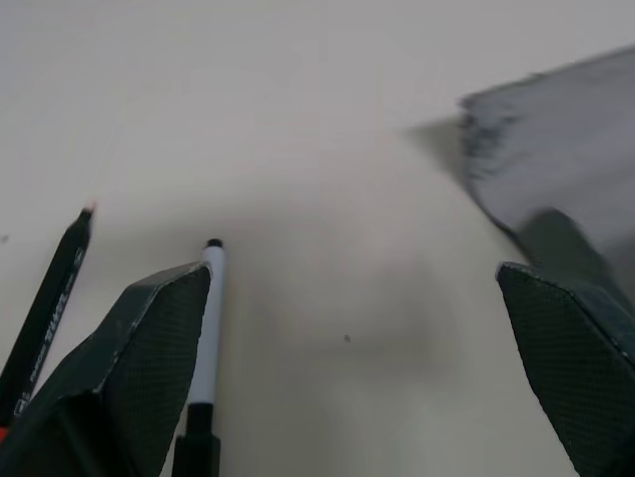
Q1. Seen from the camera, which is farther off, point x=514, y=281 or point x=72, y=257?
A1. point x=72, y=257

Q2. Point x=286, y=323 or point x=571, y=327: which one is farther away from the camera?
A2. point x=286, y=323

Q3. How far is point x=97, y=271 from where the picture was taken (cm)? A rough figure will do. Number only.
A3. 17

Q4. Measure how far point x=480, y=172 and point x=286, y=323 are from each other. Report lengths in cm. A rough figure will do. Number only.
A4. 11

